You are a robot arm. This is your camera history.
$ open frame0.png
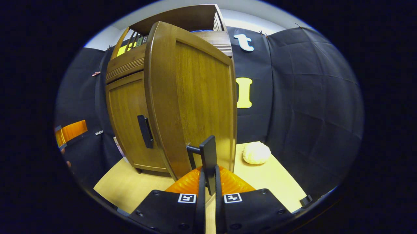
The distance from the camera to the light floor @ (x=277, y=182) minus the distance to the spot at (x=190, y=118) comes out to 18.7 cm.
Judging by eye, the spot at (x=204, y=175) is 10.6 cm from the camera.
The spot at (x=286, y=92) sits 73.6 cm from the camera.
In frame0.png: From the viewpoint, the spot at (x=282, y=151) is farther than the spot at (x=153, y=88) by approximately 75.2 cm.
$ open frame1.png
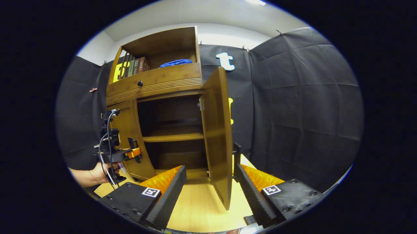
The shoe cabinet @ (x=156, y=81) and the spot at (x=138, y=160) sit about 43.7 cm from each other.
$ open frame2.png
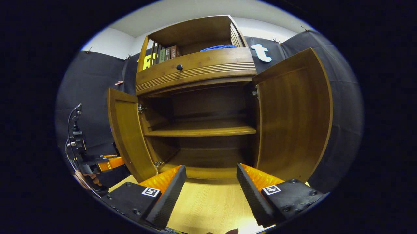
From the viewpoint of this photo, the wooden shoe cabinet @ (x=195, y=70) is 33.9 cm away.
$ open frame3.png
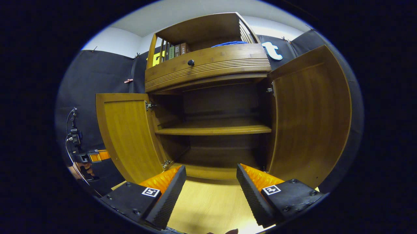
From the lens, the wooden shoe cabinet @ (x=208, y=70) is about 32.1 cm away.
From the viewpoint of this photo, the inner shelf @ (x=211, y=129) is 42.7 cm away.
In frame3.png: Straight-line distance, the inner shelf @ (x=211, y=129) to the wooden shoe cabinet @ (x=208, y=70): 26.3 cm.
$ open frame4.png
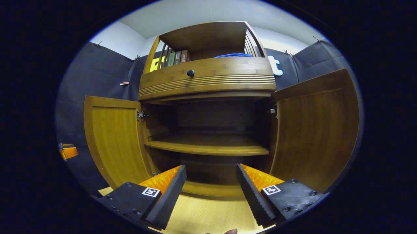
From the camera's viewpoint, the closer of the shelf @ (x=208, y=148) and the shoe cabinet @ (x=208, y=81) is the shoe cabinet.
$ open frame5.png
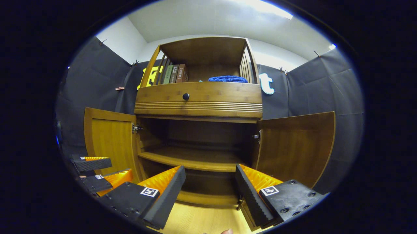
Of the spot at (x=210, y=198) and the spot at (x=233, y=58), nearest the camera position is the spot at (x=210, y=198).
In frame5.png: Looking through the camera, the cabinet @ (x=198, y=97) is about 35.9 cm away.
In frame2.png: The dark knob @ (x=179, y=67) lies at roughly 32.8 cm from the camera.
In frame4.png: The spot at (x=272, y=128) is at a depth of 29.6 cm.
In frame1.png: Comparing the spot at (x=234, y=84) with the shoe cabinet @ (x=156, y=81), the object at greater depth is the spot at (x=234, y=84).
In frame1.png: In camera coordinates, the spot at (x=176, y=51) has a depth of 70.0 cm.
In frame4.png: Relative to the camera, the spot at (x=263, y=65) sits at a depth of 27.0 cm.
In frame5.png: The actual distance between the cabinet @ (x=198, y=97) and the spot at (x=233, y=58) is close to 55.7 cm.
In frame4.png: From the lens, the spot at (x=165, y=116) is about 56.1 cm away.
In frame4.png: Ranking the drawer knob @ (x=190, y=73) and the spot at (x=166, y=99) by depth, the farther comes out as the spot at (x=166, y=99).
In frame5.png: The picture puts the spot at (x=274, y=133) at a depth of 24.0 cm.
